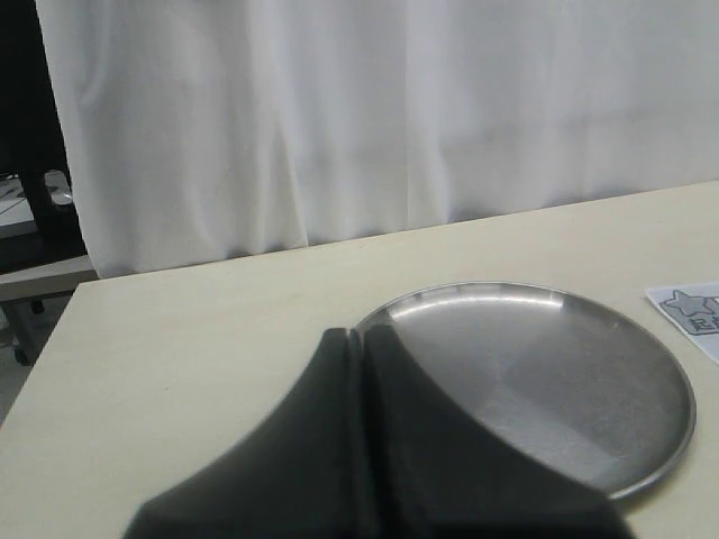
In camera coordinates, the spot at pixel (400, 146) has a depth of 67 cm.
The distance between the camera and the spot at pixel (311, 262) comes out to 66 cm.
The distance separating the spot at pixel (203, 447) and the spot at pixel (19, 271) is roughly 50 cm.
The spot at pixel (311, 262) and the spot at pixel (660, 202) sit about 46 cm from each other.
